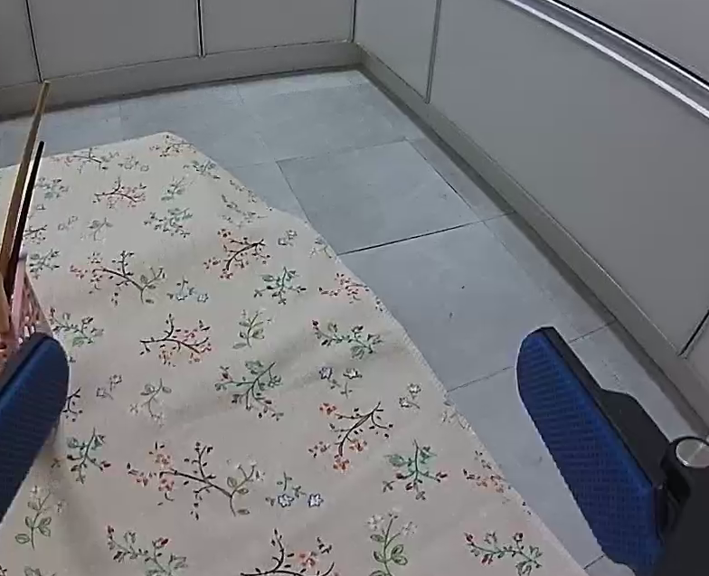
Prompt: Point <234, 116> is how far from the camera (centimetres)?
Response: Approximately 121 centimetres.

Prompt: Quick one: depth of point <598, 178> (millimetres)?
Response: 746 millimetres, roughly.

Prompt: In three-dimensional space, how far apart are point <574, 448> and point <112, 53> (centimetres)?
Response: Around 134 centimetres.

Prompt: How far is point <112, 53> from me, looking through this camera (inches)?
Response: About 45 inches.

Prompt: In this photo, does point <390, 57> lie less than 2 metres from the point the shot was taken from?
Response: yes

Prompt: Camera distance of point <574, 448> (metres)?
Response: Depth: 0.10 metres.

